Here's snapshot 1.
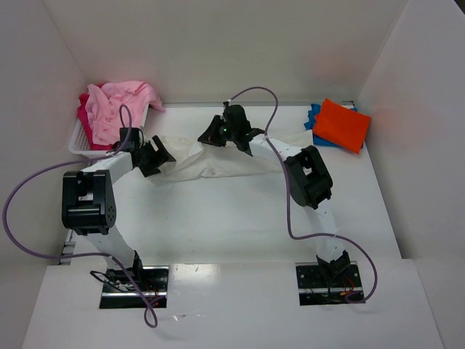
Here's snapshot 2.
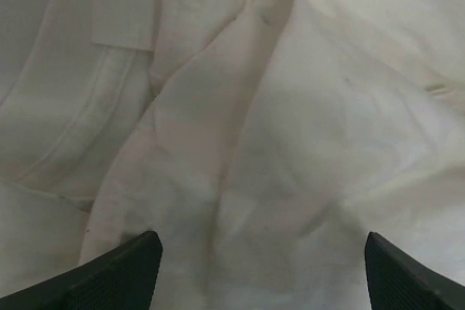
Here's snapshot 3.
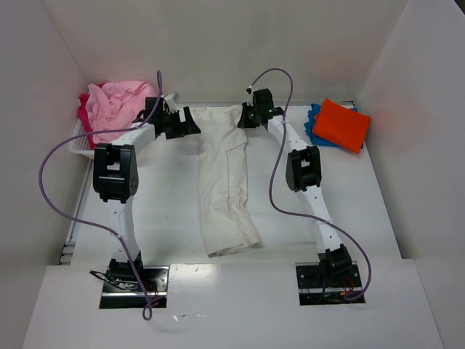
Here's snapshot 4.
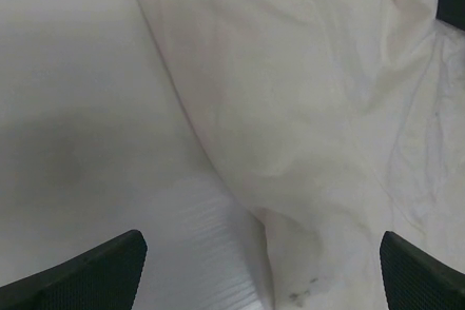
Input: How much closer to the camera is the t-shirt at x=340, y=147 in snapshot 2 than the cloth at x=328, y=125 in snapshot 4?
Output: 6.9cm.
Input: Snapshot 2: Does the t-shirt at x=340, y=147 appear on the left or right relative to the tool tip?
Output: Right.
